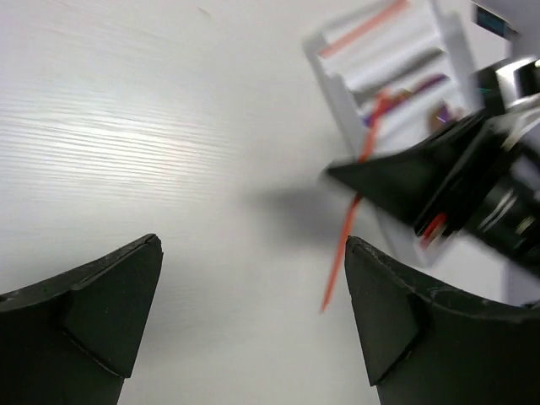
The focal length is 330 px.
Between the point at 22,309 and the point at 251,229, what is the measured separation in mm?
309

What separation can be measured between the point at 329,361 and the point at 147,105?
0.37m

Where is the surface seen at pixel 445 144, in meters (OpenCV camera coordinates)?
(0.138, -0.046, 0.248)

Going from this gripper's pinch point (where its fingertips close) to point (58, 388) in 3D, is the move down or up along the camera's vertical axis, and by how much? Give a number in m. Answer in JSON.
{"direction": "down", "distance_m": 0.027}

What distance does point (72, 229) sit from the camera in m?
0.29

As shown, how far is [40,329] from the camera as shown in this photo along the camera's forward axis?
0.231 feet

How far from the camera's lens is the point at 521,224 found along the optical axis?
240 mm

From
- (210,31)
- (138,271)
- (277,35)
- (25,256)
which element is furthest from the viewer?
(277,35)

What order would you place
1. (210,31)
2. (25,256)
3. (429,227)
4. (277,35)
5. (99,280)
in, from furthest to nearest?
(277,35) > (210,31) > (25,256) > (429,227) > (99,280)

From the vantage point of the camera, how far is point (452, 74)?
52.3cm

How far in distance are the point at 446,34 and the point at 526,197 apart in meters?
0.40

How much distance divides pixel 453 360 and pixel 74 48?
353mm

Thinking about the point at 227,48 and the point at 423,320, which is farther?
the point at 227,48

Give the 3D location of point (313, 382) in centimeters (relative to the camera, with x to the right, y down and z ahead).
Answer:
(6.3, 22.2, 41.3)

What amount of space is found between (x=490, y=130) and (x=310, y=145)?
0.660 feet

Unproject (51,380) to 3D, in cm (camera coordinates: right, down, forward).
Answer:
(-4.9, 4.0, 7.5)

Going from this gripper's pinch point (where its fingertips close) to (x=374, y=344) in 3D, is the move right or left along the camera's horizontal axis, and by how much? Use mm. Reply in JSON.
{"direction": "right", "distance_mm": 42}

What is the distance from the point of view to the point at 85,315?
0.09m

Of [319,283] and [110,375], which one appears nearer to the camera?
[110,375]

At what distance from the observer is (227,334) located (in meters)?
0.36

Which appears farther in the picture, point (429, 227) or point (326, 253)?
point (326, 253)

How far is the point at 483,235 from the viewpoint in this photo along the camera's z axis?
250 millimetres

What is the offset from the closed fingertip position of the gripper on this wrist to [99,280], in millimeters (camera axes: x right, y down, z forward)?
(-42, 5, -55)

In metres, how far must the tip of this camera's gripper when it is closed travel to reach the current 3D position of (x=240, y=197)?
0.22

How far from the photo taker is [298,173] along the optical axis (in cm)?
40.0

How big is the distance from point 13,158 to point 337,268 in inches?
14.24

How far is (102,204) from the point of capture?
1.001 feet
